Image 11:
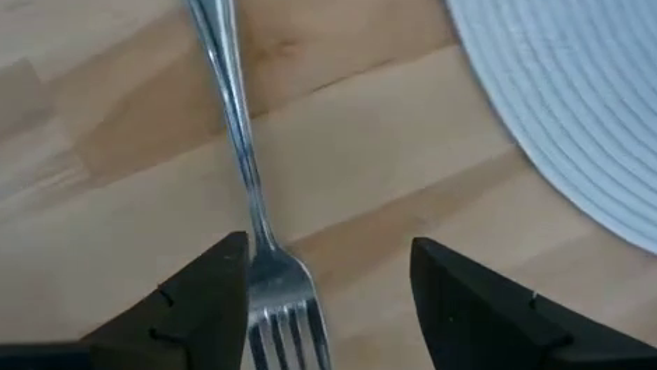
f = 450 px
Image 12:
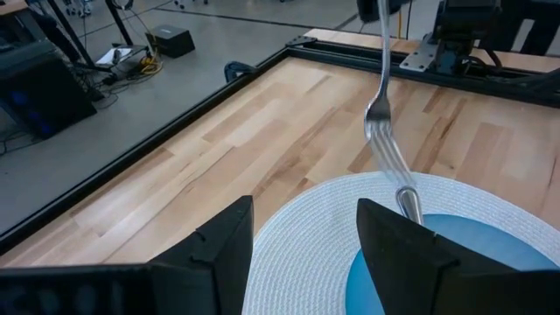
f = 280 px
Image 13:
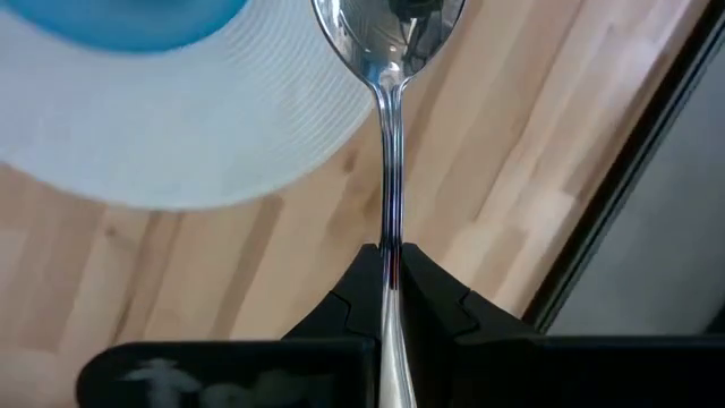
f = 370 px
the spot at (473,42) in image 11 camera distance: 15.2 cm
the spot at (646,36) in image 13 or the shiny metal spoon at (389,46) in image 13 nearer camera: the shiny metal spoon at (389,46) in image 13
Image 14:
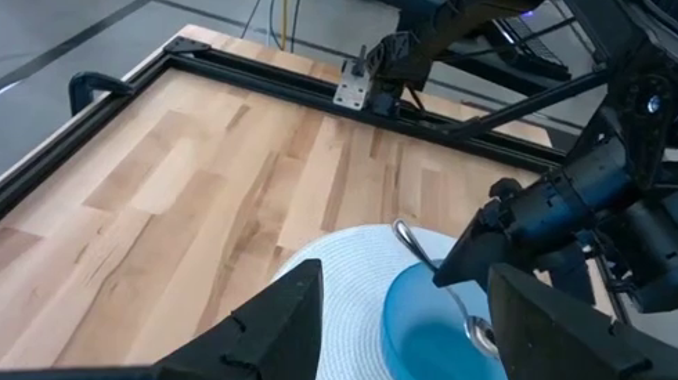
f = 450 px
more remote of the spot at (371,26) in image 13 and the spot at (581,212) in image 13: the spot at (581,212) in image 13
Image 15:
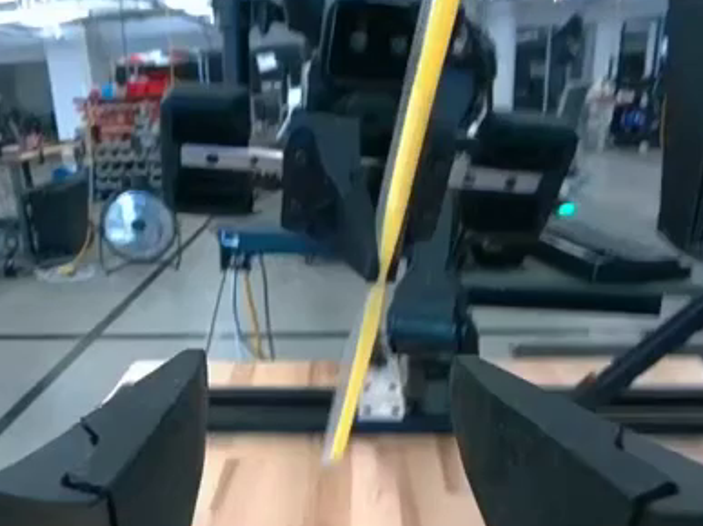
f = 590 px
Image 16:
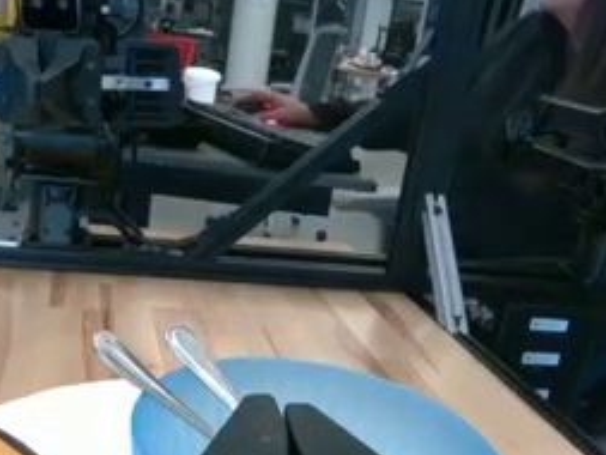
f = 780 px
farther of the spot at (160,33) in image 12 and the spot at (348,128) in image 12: the spot at (160,33) in image 12
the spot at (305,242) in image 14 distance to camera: 54.4 cm
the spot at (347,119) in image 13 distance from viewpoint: 31.6 cm
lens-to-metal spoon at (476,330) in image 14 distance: 42.9 cm
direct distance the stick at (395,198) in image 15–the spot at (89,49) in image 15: 508.5 cm
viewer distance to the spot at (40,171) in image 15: 400.5 cm
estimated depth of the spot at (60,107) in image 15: 457.4 cm
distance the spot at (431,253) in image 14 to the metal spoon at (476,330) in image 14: 15.5 cm
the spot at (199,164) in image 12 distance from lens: 46.5 cm
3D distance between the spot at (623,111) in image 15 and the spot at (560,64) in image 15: 63.3 cm
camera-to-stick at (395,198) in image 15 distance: 21.0 cm
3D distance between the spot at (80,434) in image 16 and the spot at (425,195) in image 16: 53.8 cm
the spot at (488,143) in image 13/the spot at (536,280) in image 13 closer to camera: the spot at (488,143) in image 13
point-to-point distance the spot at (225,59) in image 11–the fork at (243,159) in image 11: 3.2 cm
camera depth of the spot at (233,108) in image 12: 57.3 cm
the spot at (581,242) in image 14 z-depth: 33.5 cm
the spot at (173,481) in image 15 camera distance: 7.9 cm
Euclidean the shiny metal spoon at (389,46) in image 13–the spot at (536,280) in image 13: 41.5 cm
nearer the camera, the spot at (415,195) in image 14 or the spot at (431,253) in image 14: the spot at (431,253) in image 14
